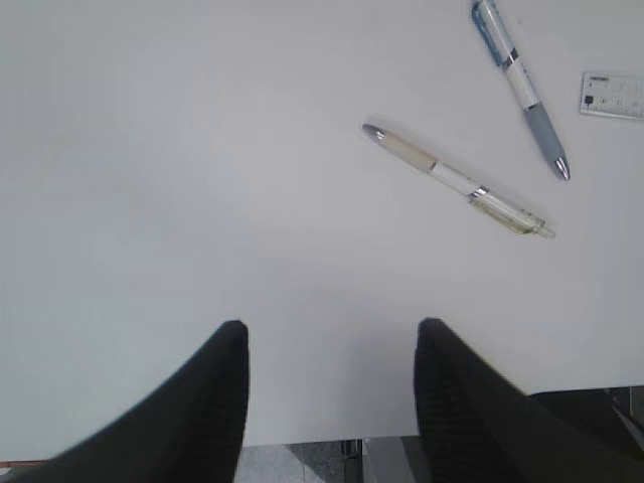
Am I, at my fingertips, closer than 12 centimetres to the cream pen at (x=459, y=180)? True or false?
false
